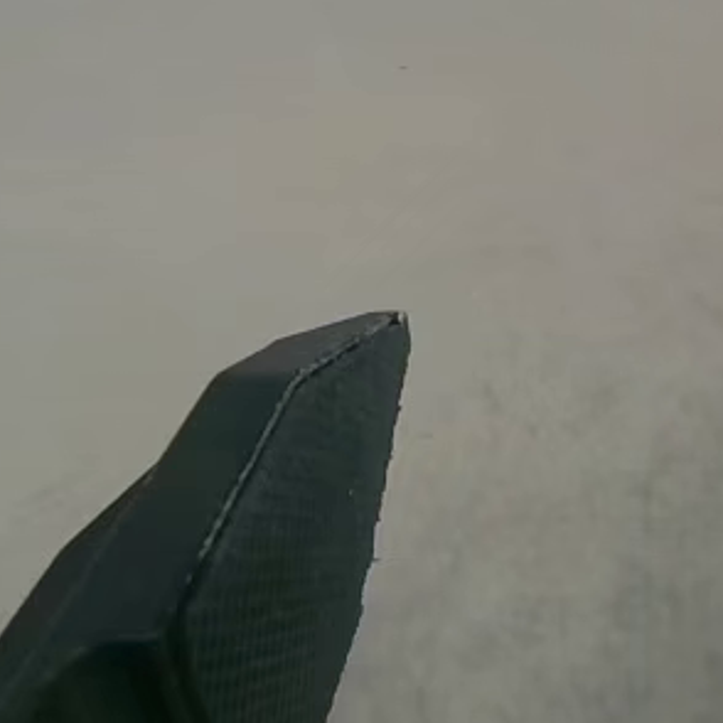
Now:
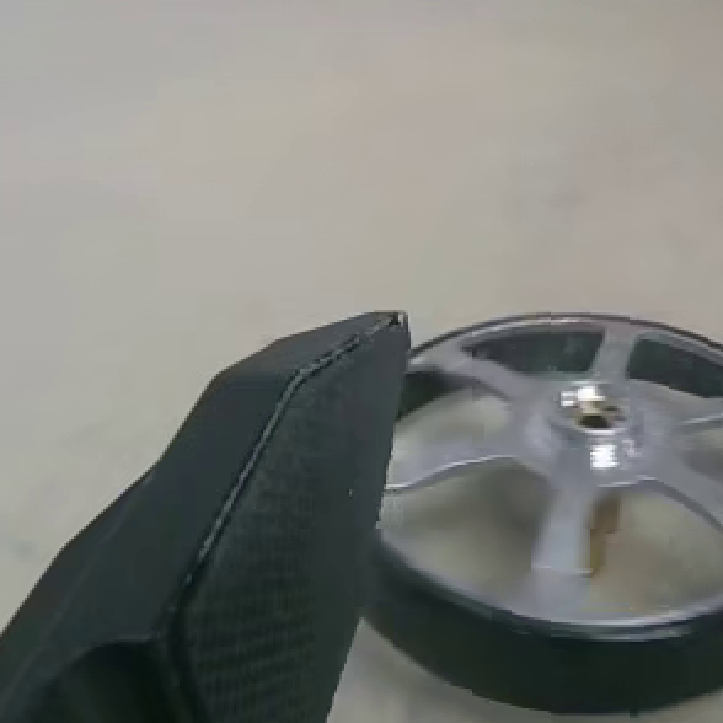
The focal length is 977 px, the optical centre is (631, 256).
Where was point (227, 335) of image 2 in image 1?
[183, 390]
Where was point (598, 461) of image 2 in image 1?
moved
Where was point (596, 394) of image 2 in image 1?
moved
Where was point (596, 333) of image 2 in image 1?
moved
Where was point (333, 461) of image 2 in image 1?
on the gripper
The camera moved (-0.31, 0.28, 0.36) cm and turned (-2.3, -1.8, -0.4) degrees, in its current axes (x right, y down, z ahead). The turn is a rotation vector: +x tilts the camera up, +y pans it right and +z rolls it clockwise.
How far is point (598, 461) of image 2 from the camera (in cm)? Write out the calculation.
Same point in image 1: it moved, so can't triangulate
Depth ≈ 15.8 cm
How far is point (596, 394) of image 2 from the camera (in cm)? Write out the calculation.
Same point in image 1: it moved, so can't triangulate
Depth ≈ 16.8 cm
